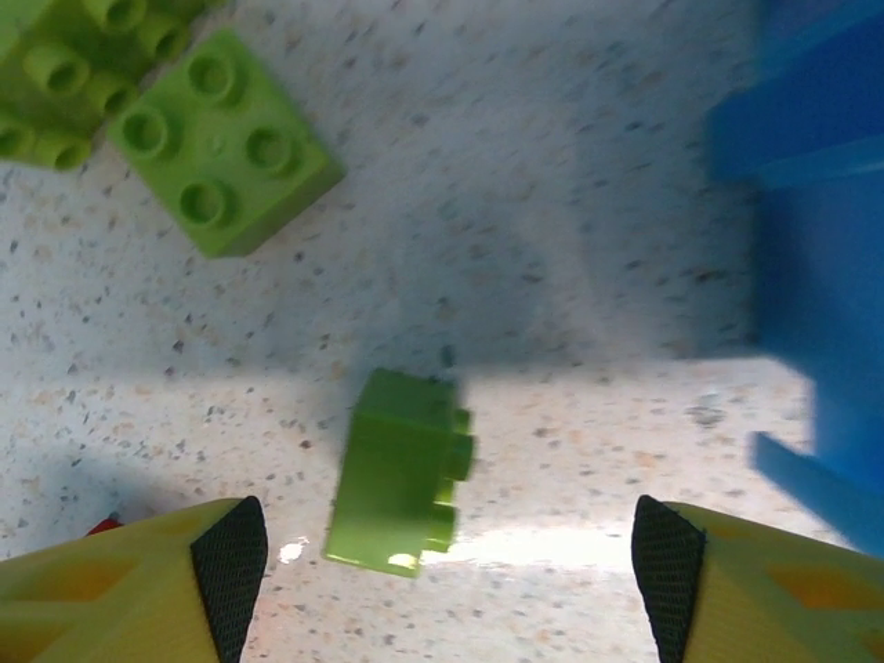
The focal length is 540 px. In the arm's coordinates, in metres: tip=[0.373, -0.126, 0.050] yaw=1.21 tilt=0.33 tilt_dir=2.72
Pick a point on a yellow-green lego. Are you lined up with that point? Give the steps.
Yellow-green lego: pixel (402, 470)
Going straight down, the gripper lands at: (448, 508)
Error right in the picture ≈ -0.008 m
Error up in the picture ≈ 0.008 m
Picture right, in the arm's axes = (cos(yaw), sin(yaw)) = (cos(1.21), sin(1.21)) = (0.353, 0.936)
Picture up, in the arm's axes = (-sin(yaw), cos(yaw)) = (-0.936, 0.353)
Move = error right × picture right + error up × picture up = -0.008 × (0.353, 0.936) + 0.008 × (-0.936, 0.353) = (-0.010, -0.005) m
New position = tip + move = (0.373, -0.126) + (-0.010, -0.005) = (0.363, -0.131) m
Distance to move = √((-0.010)² + (-0.005)²) = 0.011 m
Lined up (within 0.02 m)? 0.011 < 0.02, so yes
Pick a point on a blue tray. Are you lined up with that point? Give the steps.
Blue tray: pixel (814, 278)
Going straight down, the gripper lands at: (448, 508)
Error right in the picture ≈ 0.075 m
Error up in the picture ≈ 0.042 m
Picture right, in the arm's axes = (cos(yaw), sin(yaw)) = (cos(1.21), sin(1.21)) = (0.353, 0.936)
Picture up, in the arm's axes = (-sin(yaw), cos(yaw)) = (-0.936, 0.353)
Move = error right × picture right + error up × picture up = 0.075 × (0.353, 0.936) + 0.042 × (-0.936, 0.353) = (-0.013, 0.085) m
New position = tip + move = (0.373, -0.126) + (-0.013, 0.085) = (0.360, -0.041) m
Distance to move = √((-0.013)² + 0.085²) = 0.086 m
Lined up (within 0.02 m)? 0.086 ≥ 0.02, so no
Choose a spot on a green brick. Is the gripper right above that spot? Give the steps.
Green brick: pixel (221, 145)
Going straight down, the gripper lands at: (448, 508)
Error right in the picture ≈ -0.043 m
Error up in the picture ≈ 0.067 m
Picture right, in the arm's axes = (cos(yaw), sin(yaw)) = (cos(1.21), sin(1.21)) = (0.353, 0.936)
Picture up, in the arm's axes = (-sin(yaw), cos(yaw)) = (-0.936, 0.353)
Move = error right × picture right + error up × picture up = -0.043 × (0.353, 0.936) + 0.067 × (-0.936, 0.353) = (-0.078, -0.017) m
New position = tip + move = (0.373, -0.126) + (-0.078, -0.017) = (0.295, -0.143) m
Distance to move = √((-0.078)² + (-0.017)²) = 0.080 m
Lined up (within 0.02 m)? 0.080 ≥ 0.02, so no
